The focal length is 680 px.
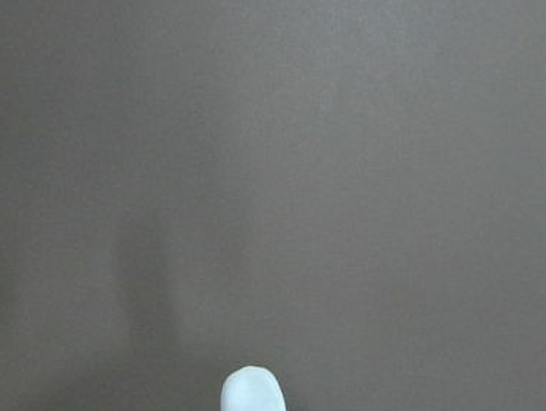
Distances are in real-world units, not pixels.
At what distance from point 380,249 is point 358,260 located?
0.011m

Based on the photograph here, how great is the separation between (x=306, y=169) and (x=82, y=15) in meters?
0.098

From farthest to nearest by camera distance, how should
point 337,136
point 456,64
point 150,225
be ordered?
1. point 456,64
2. point 337,136
3. point 150,225

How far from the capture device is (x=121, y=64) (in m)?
0.247

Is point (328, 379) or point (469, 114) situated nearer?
point (328, 379)

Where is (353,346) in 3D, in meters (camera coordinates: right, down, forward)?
(0.031, 0.055, 0.264)

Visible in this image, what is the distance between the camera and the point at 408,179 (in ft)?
0.911

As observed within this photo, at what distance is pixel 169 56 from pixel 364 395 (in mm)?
149

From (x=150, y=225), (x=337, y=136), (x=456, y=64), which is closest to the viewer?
(x=150, y=225)

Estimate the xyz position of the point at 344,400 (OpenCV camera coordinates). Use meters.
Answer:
(0.028, 0.075, 0.261)

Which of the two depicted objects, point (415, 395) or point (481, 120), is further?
point (481, 120)

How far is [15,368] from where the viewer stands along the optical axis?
0.228 m

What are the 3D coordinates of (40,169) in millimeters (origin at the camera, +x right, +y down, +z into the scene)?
(-78, -12, 235)

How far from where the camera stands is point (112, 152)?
0.797 ft

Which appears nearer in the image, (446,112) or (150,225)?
(150,225)

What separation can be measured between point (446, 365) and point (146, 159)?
0.146 m

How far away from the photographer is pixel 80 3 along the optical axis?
24.4cm

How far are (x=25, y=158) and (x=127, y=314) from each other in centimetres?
6.3

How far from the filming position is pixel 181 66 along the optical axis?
0.253m

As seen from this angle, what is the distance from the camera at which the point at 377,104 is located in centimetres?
27.7

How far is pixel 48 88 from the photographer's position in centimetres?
23.9

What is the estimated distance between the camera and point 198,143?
0.828 ft

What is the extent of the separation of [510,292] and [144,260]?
156mm
